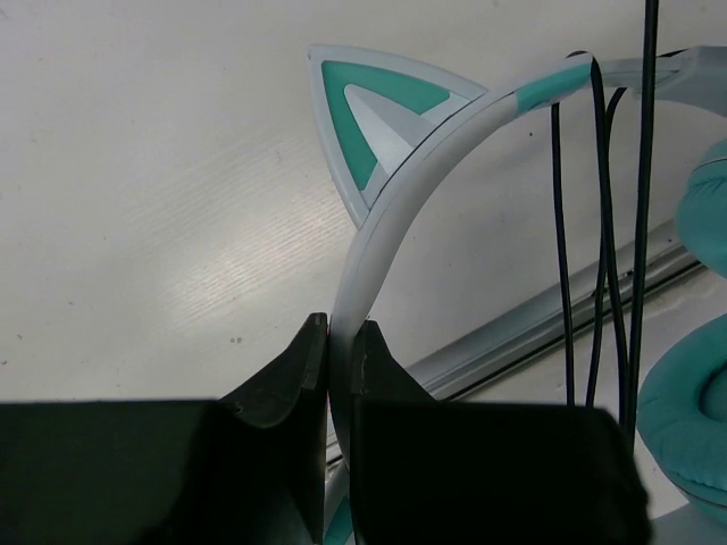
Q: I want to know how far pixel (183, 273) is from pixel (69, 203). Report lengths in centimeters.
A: About 10.0 cm.
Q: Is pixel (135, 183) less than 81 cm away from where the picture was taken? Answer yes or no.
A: Yes.
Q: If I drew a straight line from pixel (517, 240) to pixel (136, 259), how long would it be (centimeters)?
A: About 28.5 cm.
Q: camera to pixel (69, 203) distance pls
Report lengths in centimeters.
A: About 33.4 cm.
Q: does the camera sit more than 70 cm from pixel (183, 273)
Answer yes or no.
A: No.
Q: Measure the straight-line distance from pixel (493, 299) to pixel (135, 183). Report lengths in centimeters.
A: About 28.0 cm.
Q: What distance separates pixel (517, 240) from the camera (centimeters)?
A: About 32.6 cm.
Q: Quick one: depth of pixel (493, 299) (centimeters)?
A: About 33.2 cm.
